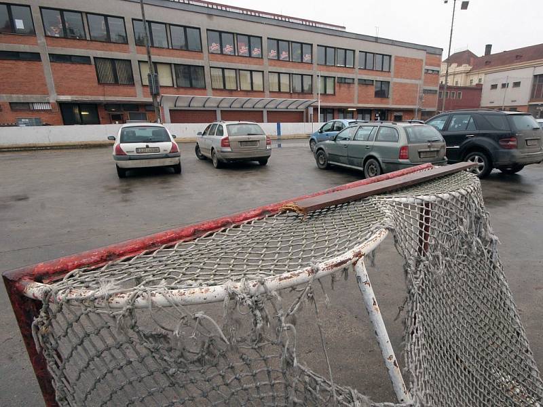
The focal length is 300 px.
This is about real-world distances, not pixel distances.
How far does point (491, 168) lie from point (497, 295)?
756cm

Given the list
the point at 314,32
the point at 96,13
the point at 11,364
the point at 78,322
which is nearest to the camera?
the point at 78,322

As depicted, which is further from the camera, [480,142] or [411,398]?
[480,142]

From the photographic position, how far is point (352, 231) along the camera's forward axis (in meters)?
1.37

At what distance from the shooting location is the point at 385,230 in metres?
1.29

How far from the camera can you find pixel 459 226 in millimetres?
1937

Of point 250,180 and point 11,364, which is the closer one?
point 11,364

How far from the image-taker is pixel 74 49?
2405cm

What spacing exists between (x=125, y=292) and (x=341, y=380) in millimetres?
1784

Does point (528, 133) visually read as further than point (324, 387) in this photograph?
Yes

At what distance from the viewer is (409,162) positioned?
7207mm

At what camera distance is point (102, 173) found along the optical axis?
32.3 ft

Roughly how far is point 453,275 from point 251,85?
3244 cm

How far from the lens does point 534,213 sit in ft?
18.1

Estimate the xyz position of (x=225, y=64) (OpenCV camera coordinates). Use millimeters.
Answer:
(-4590, -13907, 29766)

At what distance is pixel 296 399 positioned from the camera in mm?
1065

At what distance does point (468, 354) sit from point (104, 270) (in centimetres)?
214

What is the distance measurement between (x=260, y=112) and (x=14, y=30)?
21268 mm

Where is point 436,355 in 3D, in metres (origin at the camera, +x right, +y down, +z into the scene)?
(0.89, 0.82, 1.60)

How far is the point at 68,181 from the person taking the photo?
881cm

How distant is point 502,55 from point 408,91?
1180 inches

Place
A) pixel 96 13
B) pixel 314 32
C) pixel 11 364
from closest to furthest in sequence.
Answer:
pixel 11 364 < pixel 96 13 < pixel 314 32

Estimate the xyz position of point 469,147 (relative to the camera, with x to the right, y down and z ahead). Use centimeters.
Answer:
(556, -157, 834)
